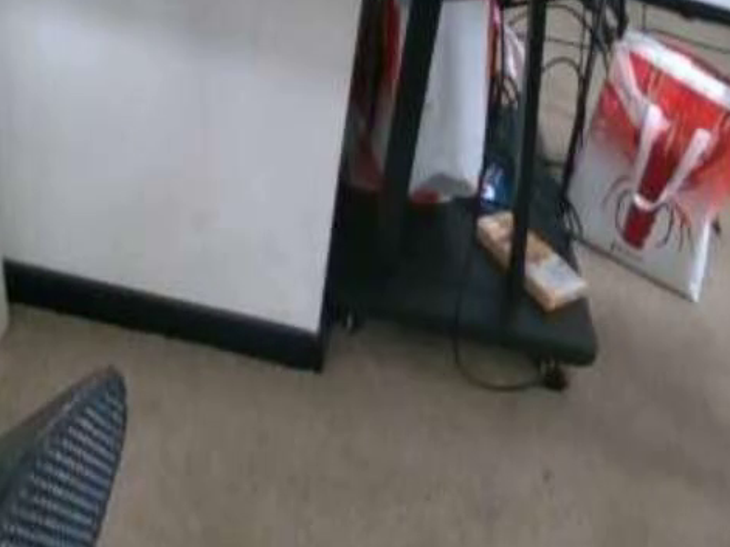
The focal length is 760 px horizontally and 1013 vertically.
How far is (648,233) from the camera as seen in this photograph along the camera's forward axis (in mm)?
1395

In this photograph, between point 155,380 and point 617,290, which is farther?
point 617,290

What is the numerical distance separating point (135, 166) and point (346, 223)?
35.8 centimetres

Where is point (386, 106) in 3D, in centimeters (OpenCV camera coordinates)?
(3.5, -19.6, 119.7)

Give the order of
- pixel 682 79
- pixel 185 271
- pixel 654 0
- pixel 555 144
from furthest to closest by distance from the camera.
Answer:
1. pixel 654 0
2. pixel 555 144
3. pixel 682 79
4. pixel 185 271

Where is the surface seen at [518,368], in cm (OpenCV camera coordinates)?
(23.9, 11.2, 116.9)

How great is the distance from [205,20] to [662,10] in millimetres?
2473

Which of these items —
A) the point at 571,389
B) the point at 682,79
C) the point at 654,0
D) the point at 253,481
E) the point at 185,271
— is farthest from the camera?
the point at 654,0

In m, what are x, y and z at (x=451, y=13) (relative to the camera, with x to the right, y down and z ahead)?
(0.124, -0.277, 1.082)

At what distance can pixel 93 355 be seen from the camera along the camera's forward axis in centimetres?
98.9

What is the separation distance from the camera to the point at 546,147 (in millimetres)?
1607

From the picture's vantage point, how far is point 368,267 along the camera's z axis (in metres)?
1.13

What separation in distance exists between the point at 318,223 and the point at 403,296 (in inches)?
7.31

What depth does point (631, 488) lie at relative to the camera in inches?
40.84

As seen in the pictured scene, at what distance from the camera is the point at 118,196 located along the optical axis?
96.7 centimetres

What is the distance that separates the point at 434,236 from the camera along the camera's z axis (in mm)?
1221

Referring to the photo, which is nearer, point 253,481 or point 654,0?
point 253,481

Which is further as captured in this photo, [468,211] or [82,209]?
[468,211]

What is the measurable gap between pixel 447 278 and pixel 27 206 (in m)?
0.60

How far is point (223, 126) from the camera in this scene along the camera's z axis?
3.033 feet

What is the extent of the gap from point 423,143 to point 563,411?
36.6 centimetres

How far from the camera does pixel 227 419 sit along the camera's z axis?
3.171 feet

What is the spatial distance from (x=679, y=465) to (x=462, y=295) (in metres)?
0.36
